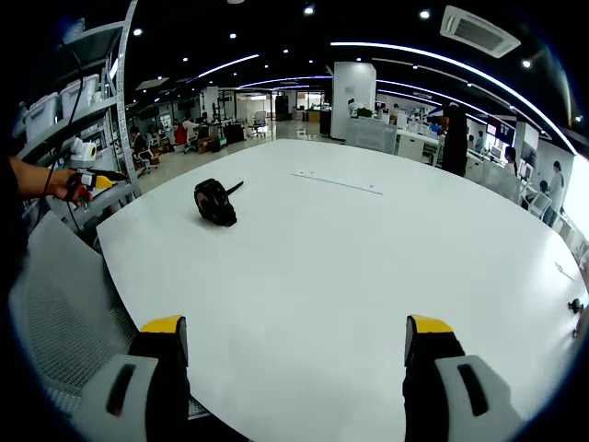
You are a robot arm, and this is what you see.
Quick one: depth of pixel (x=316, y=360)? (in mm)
176

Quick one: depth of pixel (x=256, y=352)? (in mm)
182

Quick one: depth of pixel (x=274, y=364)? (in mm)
172

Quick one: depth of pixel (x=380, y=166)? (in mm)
741

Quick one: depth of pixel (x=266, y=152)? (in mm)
895

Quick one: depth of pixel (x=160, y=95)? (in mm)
4195

